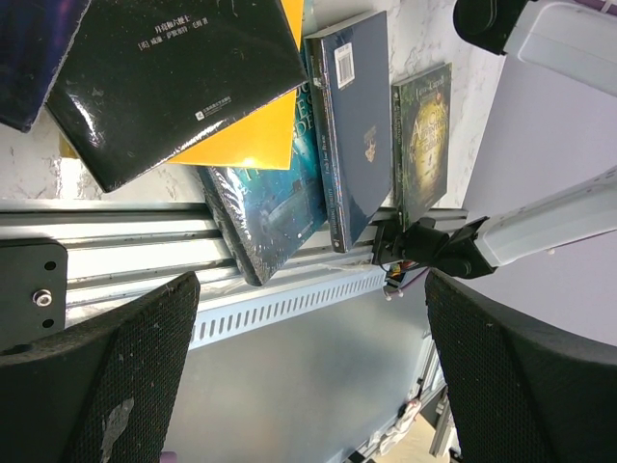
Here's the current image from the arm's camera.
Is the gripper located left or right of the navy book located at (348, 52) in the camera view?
left

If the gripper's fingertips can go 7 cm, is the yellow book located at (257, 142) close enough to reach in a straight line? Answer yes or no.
no

